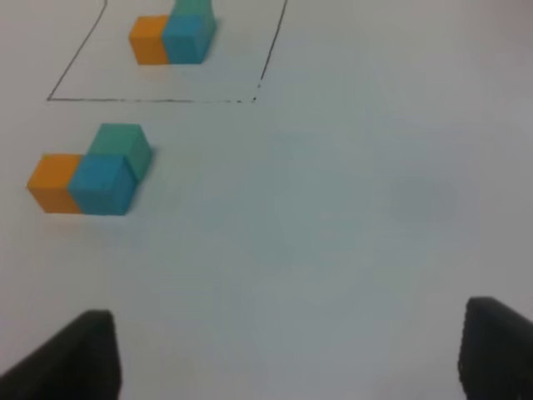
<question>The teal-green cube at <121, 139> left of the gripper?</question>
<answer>Yes</answer>
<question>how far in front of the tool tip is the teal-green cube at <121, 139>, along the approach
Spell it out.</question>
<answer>Three hundred forty-eight millimetres</answer>
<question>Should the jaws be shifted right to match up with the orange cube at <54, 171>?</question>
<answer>No</answer>
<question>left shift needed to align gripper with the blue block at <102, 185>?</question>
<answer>Yes</answer>
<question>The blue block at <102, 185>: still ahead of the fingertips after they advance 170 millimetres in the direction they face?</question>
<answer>Yes</answer>
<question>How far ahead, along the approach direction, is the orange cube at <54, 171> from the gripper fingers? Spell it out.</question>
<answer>Three hundred twenty-two millimetres</answer>
